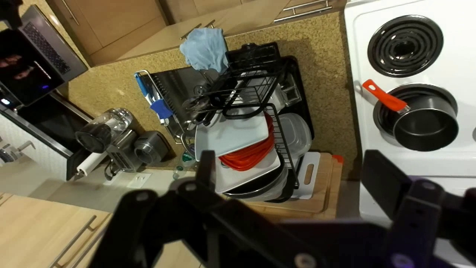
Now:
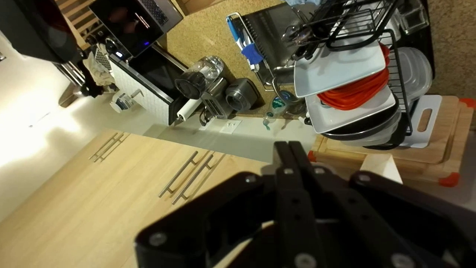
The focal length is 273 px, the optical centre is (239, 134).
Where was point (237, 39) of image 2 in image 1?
[146, 94]
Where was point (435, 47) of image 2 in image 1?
[312, 113]
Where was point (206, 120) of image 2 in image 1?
[112, 174]
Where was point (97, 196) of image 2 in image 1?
out of view
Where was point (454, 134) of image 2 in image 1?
[330, 185]
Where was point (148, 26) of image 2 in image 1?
[46, 74]
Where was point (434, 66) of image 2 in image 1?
[313, 128]
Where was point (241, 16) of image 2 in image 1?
[150, 74]
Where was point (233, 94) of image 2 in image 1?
[142, 147]
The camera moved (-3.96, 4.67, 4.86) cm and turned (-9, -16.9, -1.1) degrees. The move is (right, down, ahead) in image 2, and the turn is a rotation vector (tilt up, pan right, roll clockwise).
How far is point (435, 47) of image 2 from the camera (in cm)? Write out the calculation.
In image 1: (312, 113)
Lens distortion: small
Corrected for the turn = (312, 113) rotated by (9, 16.9, 1.1) degrees = (413, 65)
Shift in x = 413 − 435 = -22 px
Pixels from centre = 413 − 239 = 174 px
Depth = (focal length × move right − pixels from centre × move ahead) / shift = (273 × (-3.96) − 174 × 4.86) / (-22) = (-1081.08 − 845.64) / (-22) = -1926.72 / (-22) = 87.6 cm
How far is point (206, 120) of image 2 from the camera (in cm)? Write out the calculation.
In image 1: (112, 174)
Lens distortion: small
Corrected for the turn = (112, 174) rotated by (9, 16.9, 1.1) degrees = (201, 128)
Shift in y = 128 − 120 = 8 px, too small to triangulate
Depth ≈ 181.3 cm
